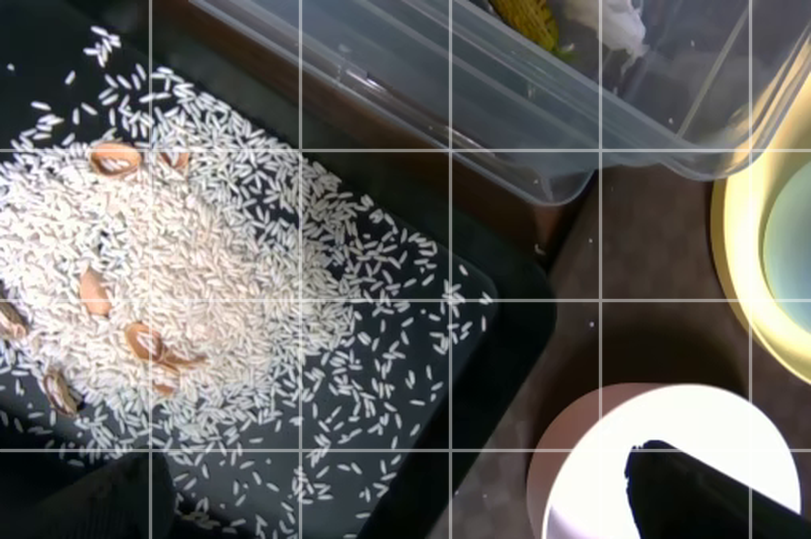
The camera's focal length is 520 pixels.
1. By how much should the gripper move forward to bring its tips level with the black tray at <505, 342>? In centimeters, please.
13.2 centimetres
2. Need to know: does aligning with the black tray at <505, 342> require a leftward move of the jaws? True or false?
False
